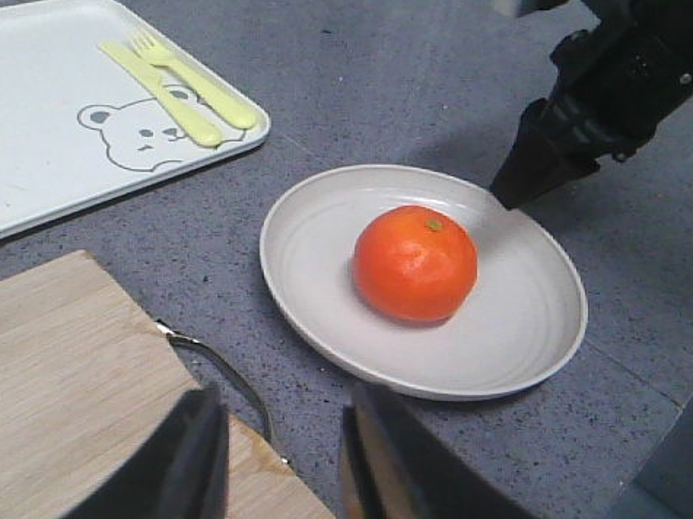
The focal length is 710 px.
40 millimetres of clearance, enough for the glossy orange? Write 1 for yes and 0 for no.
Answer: 0
